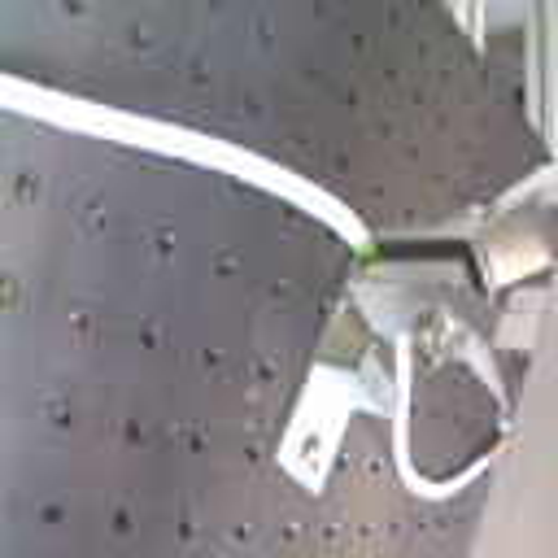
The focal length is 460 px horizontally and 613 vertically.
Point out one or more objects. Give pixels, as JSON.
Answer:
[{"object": "cable", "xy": [198, 150]}]

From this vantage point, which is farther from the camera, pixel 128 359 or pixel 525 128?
pixel 525 128

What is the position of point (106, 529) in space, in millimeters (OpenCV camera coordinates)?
(-54, 61, 133)

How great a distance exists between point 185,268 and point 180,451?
4.7 cm

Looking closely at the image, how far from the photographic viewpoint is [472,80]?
0.27m

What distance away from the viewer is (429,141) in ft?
0.77

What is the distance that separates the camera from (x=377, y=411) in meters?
0.19

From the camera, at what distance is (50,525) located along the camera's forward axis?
12.2cm

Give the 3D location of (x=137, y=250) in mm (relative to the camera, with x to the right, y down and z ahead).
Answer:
(-44, -7, 141)

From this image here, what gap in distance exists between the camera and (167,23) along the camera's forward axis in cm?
14.7

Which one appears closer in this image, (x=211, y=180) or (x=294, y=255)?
(x=211, y=180)

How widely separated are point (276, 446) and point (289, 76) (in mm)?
111

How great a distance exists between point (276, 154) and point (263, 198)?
0.01 metres

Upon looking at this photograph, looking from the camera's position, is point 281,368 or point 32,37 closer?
point 32,37

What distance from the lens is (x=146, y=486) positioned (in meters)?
0.14

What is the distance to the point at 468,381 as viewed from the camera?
0.26 m

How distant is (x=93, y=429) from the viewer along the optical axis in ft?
0.43

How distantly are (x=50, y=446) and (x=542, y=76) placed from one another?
533mm
